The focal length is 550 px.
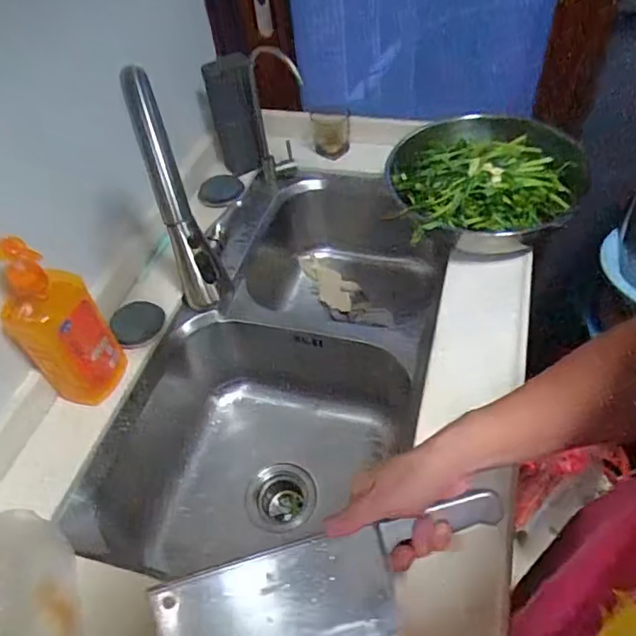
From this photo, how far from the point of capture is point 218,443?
0.943m

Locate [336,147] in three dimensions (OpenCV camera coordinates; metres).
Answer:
(0.036, -0.338, 1.091)

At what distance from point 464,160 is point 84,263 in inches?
36.46

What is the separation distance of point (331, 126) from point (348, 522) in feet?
2.641

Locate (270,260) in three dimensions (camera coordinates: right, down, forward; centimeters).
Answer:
(-9.8, -11.9, 114.7)

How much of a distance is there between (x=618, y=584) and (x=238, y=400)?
0.683 meters

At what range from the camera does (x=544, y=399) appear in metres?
0.447

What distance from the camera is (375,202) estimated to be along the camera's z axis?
41.62 inches

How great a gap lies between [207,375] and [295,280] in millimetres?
342

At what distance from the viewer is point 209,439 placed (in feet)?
3.092

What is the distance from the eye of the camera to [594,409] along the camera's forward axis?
0.428 meters

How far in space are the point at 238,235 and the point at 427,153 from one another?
35.3 cm

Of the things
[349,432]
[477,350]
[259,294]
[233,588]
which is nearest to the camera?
[233,588]

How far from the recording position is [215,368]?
92.1 centimetres

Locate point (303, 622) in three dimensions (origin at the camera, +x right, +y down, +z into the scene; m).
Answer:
(-0.013, 0.270, 0.487)

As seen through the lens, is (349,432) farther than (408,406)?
Yes

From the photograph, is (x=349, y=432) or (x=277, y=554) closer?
(x=277, y=554)

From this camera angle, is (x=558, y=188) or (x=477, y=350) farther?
(x=558, y=188)

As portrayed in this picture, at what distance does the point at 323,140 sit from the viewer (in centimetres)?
110.6

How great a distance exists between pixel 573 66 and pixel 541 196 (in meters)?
0.182

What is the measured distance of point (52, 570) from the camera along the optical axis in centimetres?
55.8

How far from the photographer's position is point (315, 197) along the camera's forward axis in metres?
1.051

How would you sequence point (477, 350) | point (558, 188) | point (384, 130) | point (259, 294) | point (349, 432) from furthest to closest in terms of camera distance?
1. point (259, 294)
2. point (384, 130)
3. point (349, 432)
4. point (558, 188)
5. point (477, 350)
